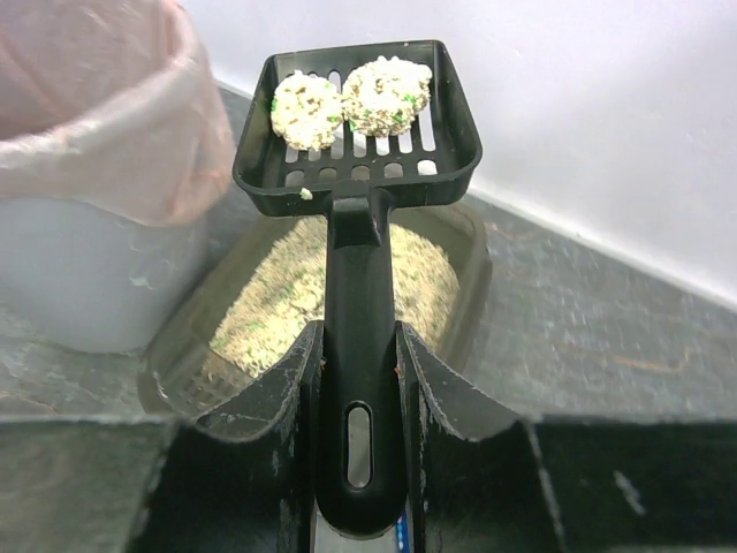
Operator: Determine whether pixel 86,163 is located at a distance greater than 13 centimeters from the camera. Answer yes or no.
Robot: Yes
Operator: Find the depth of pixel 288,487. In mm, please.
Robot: It's 71 millimeters away.
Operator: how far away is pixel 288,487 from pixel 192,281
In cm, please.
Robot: Somewhere around 42.2 centimeters.
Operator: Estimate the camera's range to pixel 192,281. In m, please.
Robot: 0.459 meters from the camera.
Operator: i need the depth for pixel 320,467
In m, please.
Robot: 0.113 meters or so.
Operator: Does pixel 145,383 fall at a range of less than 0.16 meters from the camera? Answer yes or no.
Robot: No
